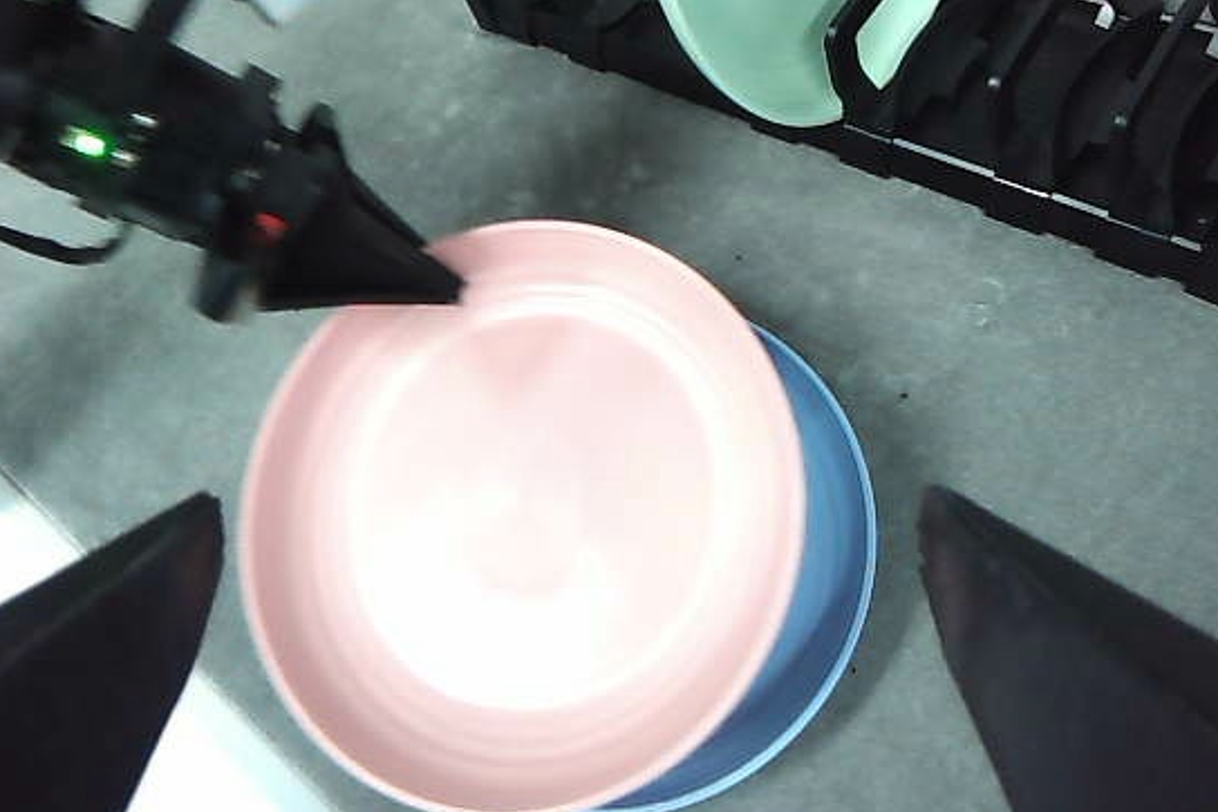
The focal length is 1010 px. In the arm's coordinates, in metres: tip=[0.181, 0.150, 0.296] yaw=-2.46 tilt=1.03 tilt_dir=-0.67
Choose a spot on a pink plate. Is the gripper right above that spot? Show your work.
Pink plate: at (533, 531)
Spot straight below the gripper: below the image
Offset right in the image ≈ -0.092 m
Offset up in the image ≈ 0.091 m
Image right, in the arm's axes = (cos(yaw), sin(yaw)) = (cos(-2.46), sin(-2.46)) = (-0.777, -0.630)
Image up, in the arm's axes = (-sin(yaw), cos(yaw)) = (0.630, -0.777)
Move = offset right × image right + offset up × image up = -0.092 × (-0.777, -0.630) + 0.091 × (0.630, -0.777) = (0.129, -0.013) m
Goal = tip + move = (0.181, 0.150) + (0.129, -0.013) = (0.310, 0.137) m
Length of the move = √(0.129² + (-0.013)²) = 0.130 m
Lined up (within 0.02 m)? 0.130 ≥ 0.02, so no
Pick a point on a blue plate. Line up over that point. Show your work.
Blue plate: at (834, 531)
Spot straight below the gripper: below the image
Offset right in the image ≈ 0.010 m
Offset up in the image ≈ 0.093 m
Image right, in the arm's axes = (cos(yaw), sin(yaw)) = (cos(-2.46), sin(-2.46)) = (-0.777, -0.630)
Image up, in the arm's axes = (-sin(yaw), cos(yaw)) = (0.630, -0.777)
Move = offset right × image right + offset up × image up = 0.010 × (-0.777, -0.630) + 0.093 × (0.630, -0.777) = (0.051, -0.079) m
Goal = tip + move = (0.181, 0.150) + (0.051, -0.079) = (0.232, 0.071) m
Length of the move = √(0.051² + (-0.079)²) = 0.094 m
Already lined up (within 0.02 m)? 0.094 ≥ 0.02, so no
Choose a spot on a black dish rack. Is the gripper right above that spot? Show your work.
Black dish rack: at (1091, 83)
Spot straight below the gripper: below the image
Offset right in the image ≈ 0.141 m
Offset up in the image ≈ 0.266 m
Image right, in the arm's axes = (cos(yaw), sin(yaw)) = (cos(-2.46), sin(-2.46)) = (-0.777, -0.630)
Image up, in the arm's axes = (-sin(yaw), cos(yaw)) = (0.630, -0.777)
Move = offset right × image right + offset up × image up = 0.141 × (-0.777, -0.630) + 0.266 × (0.630, -0.777) = (0.058, -0.296) m
Goal = tip + move = (0.181, 0.150) + (0.058, -0.296) = (0.239, -0.146) m
Length of the move = √(0.058² + (-0.296)²) = 0.302 m
Lined up (within 0.02 m)? 0.302 ≥ 0.02, so no
